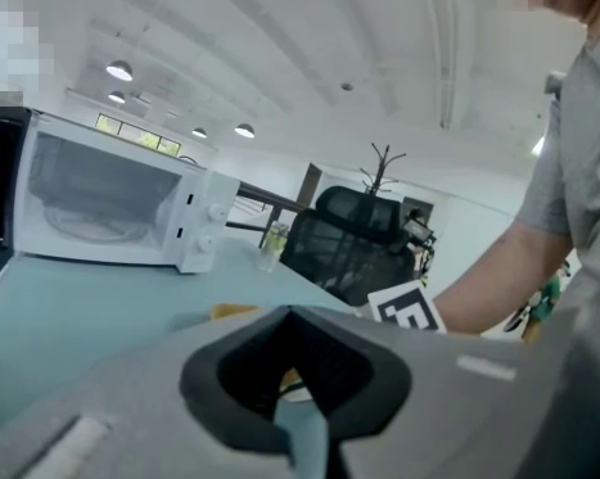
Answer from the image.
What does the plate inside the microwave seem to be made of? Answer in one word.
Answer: Glass
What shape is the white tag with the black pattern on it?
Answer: Square
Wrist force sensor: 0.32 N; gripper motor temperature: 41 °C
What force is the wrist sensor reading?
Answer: The wrist force sensor is reading 0.32 N.
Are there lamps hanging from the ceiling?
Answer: Yes, there are.
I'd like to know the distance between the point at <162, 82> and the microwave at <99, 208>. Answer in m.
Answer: 6.47 m.
